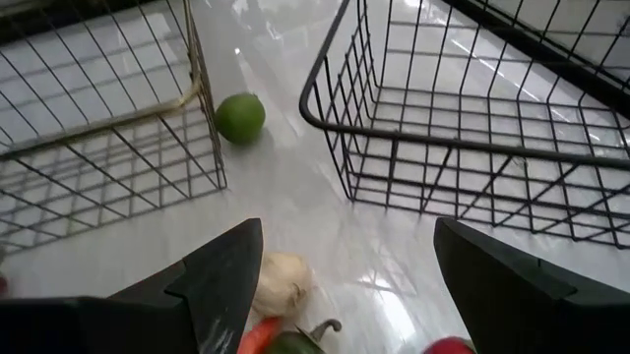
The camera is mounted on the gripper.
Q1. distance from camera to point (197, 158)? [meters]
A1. ~0.338 m

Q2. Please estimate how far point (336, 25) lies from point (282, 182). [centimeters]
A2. ~14.7 cm

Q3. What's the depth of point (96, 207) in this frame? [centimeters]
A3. ~31.0 cm

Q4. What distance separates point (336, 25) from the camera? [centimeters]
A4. ~22.8 cm

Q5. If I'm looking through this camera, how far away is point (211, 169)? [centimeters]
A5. ~32.7 cm

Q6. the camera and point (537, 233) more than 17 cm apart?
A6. yep

